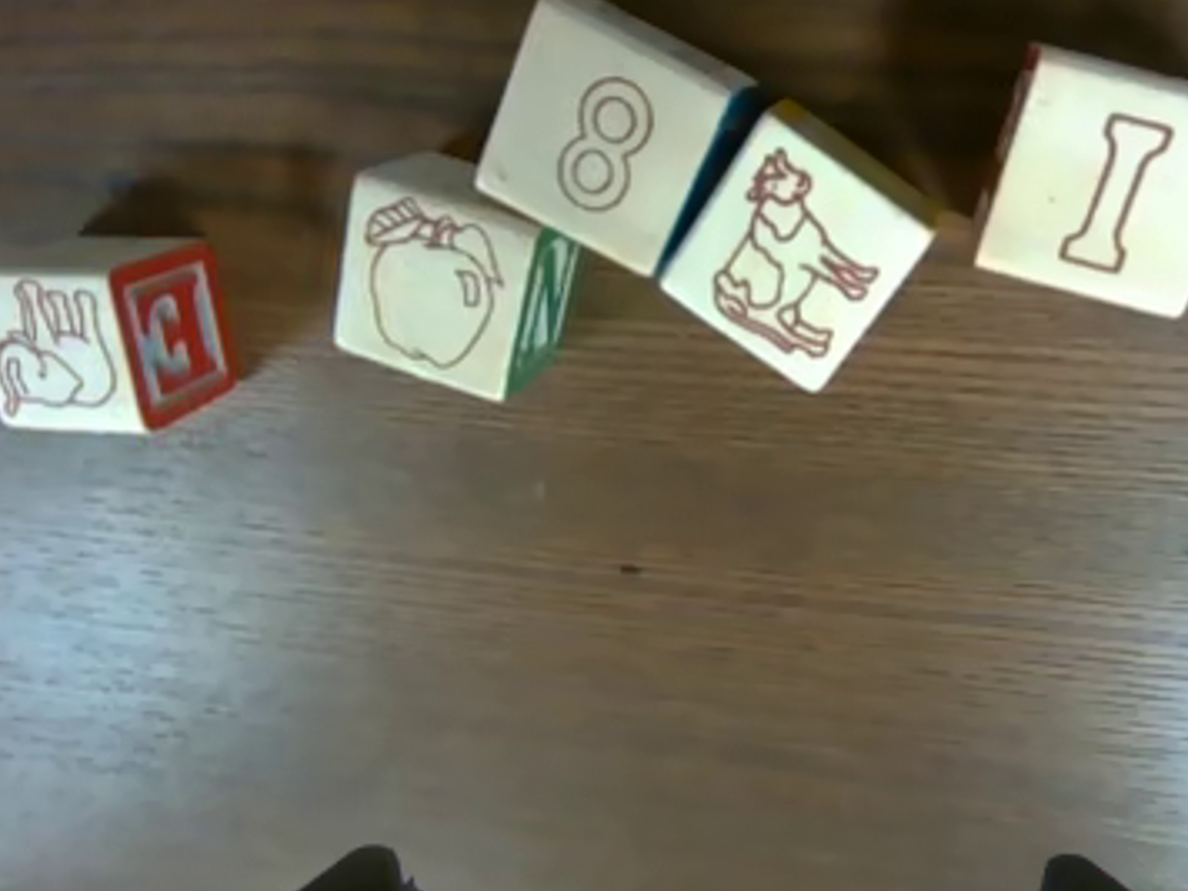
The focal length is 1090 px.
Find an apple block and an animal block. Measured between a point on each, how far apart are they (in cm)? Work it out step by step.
Apple block: pixel (448, 275), depth ≈ 17.1 cm
Animal block: pixel (799, 248), depth ≈ 15.9 cm
Difference across the image ≈ 5.4 cm
Depth difference = 17.1 - 15.9 = 1.2 cm
Straight-line distance = √(difference across the image² + depth difference²) = √(5.4² + 1.2²) = 5.5 cm
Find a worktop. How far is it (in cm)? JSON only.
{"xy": [729, 649], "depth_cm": 22.4}
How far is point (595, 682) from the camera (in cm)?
23.4
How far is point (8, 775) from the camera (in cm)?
28.1
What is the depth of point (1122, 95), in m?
0.143
